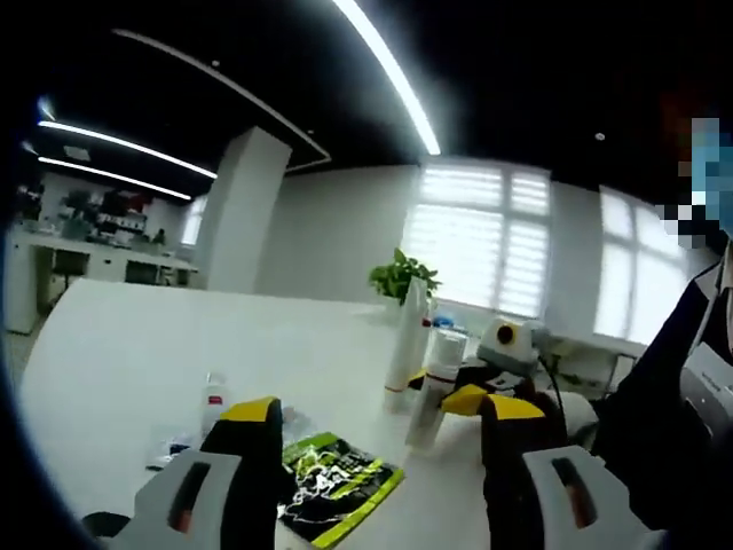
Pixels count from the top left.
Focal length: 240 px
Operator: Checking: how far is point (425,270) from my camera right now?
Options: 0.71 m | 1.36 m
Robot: 1.36 m
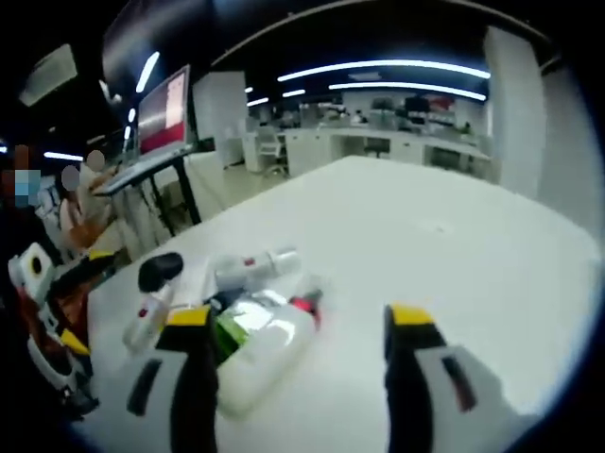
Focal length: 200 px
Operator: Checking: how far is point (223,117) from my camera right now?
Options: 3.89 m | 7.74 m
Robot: 3.89 m
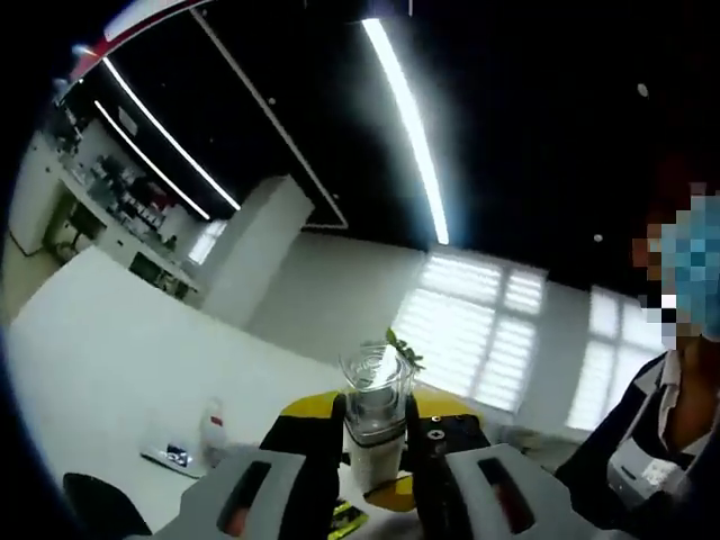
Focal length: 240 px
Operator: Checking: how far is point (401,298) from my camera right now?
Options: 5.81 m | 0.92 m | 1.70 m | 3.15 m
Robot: 3.15 m
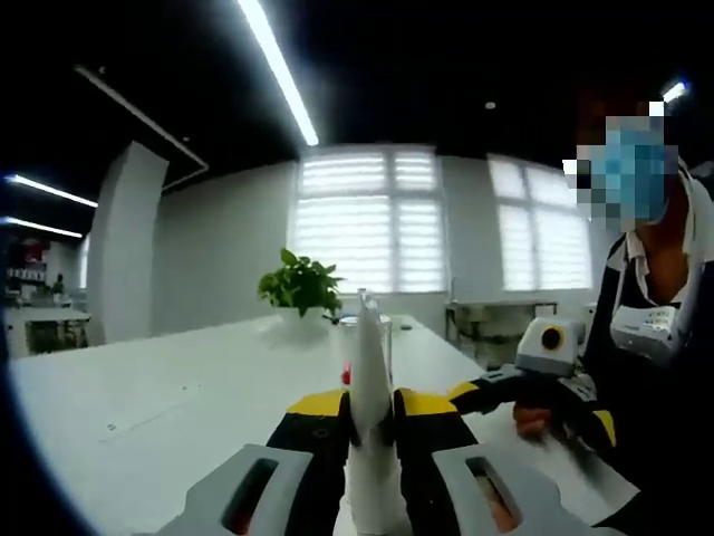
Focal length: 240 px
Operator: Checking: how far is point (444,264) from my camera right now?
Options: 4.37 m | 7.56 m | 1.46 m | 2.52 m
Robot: 2.52 m
